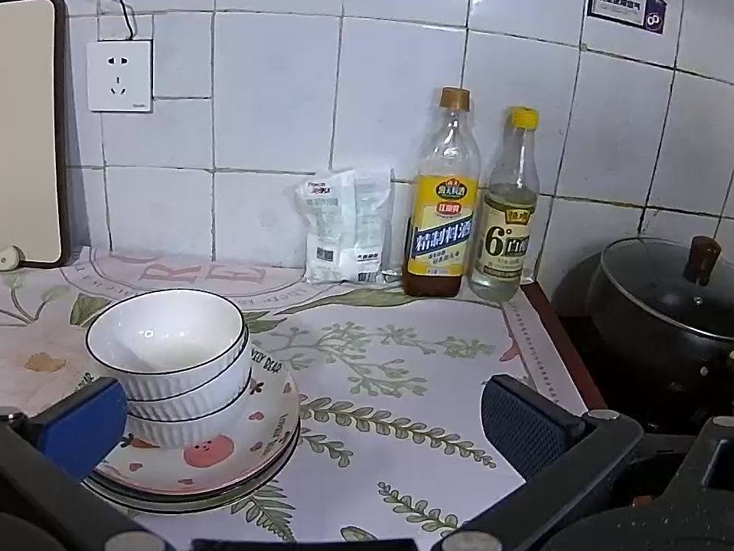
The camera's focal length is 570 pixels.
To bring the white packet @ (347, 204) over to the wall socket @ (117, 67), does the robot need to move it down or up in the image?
Up

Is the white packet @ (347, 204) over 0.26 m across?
No

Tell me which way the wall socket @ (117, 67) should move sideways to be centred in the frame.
Right

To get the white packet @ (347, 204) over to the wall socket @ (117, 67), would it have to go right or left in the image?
Left

